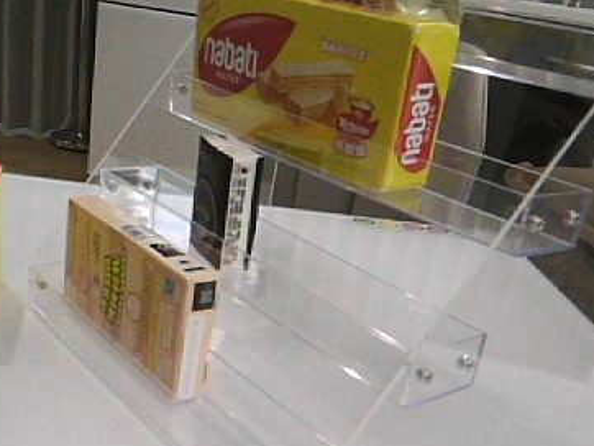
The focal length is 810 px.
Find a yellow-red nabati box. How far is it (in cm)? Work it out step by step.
Location: (333, 84)
Endpoints: (303, 159), (332, 0)
Span in the image = √((332 - 303)² + (159 - 0)²) = 162 px
Actual span ≈ 9.2 cm
Depth = focal length × actual span / span in the image = 810 × 9.2 / 162 = 46.0 cm
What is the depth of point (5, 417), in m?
0.468
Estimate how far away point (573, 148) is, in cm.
38.1
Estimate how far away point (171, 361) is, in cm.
48.8
